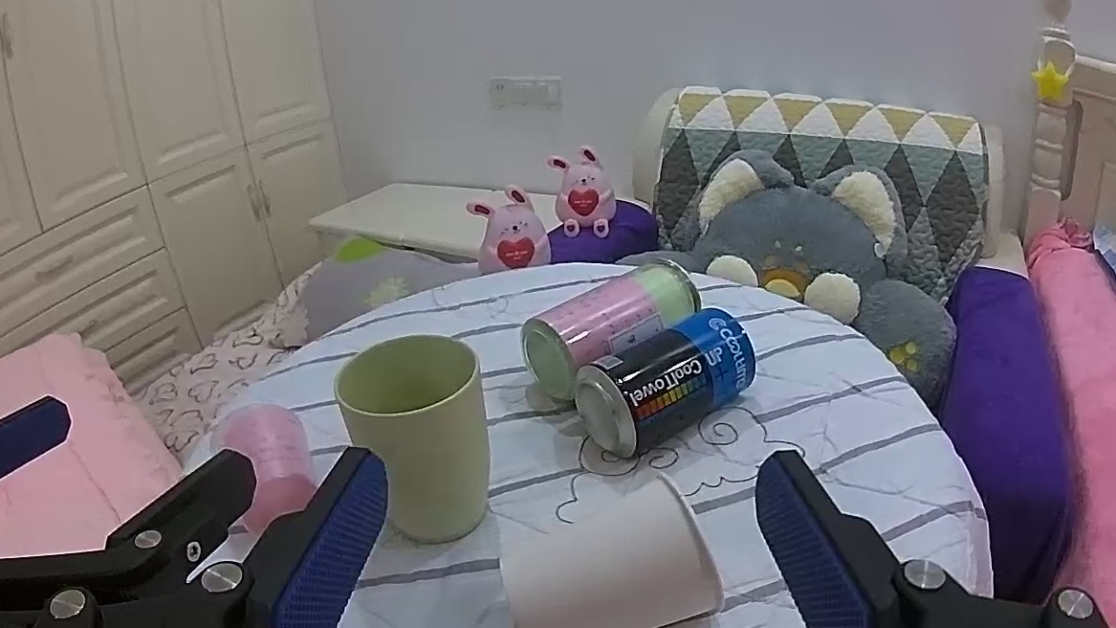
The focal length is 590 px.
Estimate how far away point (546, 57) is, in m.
1.458
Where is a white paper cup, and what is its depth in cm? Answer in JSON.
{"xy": [635, 568], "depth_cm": 22.7}
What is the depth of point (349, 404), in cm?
29.7
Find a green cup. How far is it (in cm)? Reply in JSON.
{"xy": [406, 429], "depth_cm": 27.0}
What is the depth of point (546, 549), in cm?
24.2
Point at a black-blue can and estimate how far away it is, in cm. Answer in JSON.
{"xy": [640, 394], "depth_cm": 34.3}
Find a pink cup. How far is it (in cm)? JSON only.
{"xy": [269, 434], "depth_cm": 32.6}
